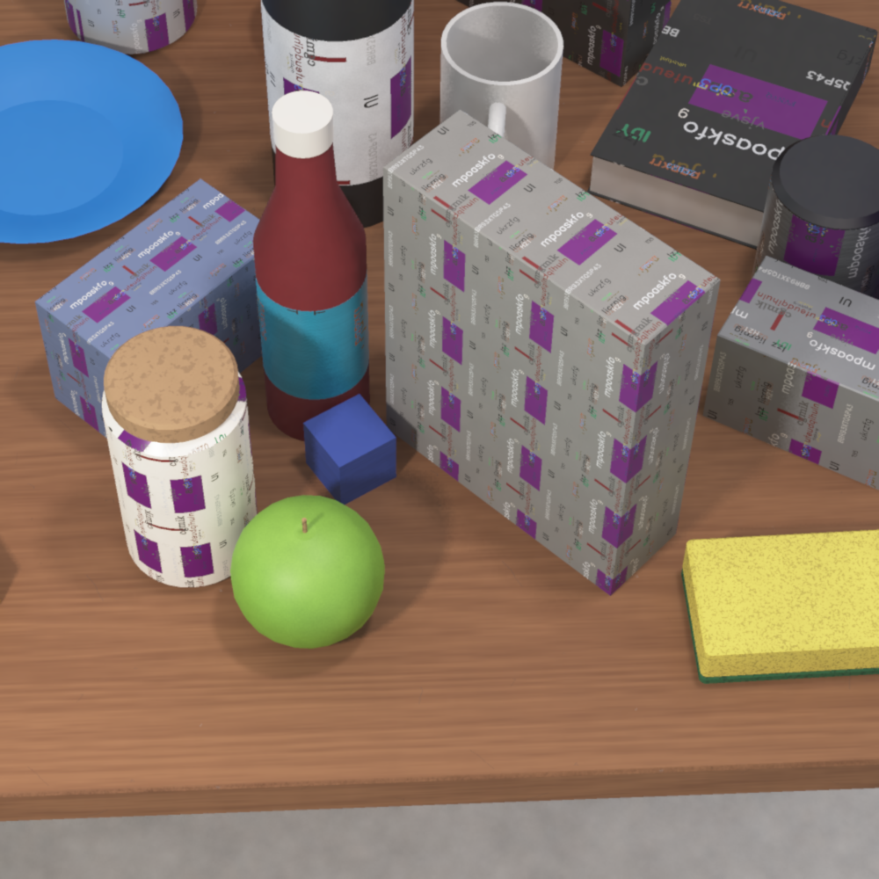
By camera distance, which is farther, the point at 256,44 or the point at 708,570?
the point at 256,44

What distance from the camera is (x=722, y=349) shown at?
1178mm

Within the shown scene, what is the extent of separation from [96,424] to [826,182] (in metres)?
0.44

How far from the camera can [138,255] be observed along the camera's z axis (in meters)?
1.19

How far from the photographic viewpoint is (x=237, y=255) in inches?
46.69

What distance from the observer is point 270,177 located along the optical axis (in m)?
1.34

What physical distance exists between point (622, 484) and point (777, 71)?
0.40 m

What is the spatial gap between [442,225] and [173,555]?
9.14 inches

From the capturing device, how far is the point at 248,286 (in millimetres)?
1198

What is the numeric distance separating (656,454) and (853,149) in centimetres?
24.9

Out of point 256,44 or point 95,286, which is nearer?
point 95,286

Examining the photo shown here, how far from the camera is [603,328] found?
3.283 ft

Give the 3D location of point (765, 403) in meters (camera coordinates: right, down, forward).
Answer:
(0.183, -0.020, 1.194)

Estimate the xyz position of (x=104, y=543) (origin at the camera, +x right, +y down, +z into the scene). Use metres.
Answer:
(-0.185, 0.058, 1.171)

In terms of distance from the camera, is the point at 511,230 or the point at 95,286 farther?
the point at 95,286

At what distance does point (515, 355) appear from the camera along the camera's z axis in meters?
1.07

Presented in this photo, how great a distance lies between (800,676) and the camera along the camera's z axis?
1121 mm
